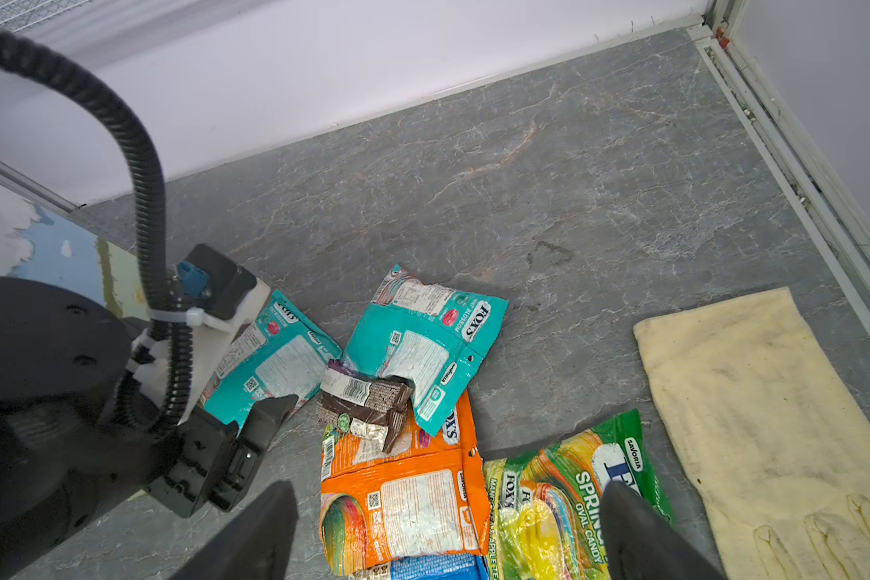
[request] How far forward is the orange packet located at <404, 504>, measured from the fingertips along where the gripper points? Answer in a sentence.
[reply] Measured along the approach axis, the fingertips are short of the orange packet located at <404, 504> by 13.0 centimeters.
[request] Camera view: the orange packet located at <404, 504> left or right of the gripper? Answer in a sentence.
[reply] With the gripper as reference, the orange packet located at <404, 504> sits to the left.
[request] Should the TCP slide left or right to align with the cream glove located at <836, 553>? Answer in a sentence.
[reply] The cream glove lies to the gripper's right.
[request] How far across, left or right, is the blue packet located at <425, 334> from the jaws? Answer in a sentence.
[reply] The off-center distance of the blue packet located at <425, 334> from the gripper centerline is 1.6 centimeters to the left.
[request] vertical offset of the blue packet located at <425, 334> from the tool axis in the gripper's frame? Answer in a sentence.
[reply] The gripper's vertical error to the blue packet located at <425, 334>, expressed in its own frame, is 9.0 centimeters down.
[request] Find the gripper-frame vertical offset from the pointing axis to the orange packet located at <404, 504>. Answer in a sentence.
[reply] The gripper's vertical error to the orange packet located at <404, 504>, expressed in its own frame, is 18.8 centimeters down.
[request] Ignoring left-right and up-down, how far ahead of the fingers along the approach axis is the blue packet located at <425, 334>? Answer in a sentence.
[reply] The approach depth from the fingertips to the blue packet located at <425, 334> is about 22.0 centimeters.
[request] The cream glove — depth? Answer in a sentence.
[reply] From where the picture was taken, the cream glove is about 23.9 centimeters away.
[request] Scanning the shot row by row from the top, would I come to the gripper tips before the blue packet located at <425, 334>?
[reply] No.
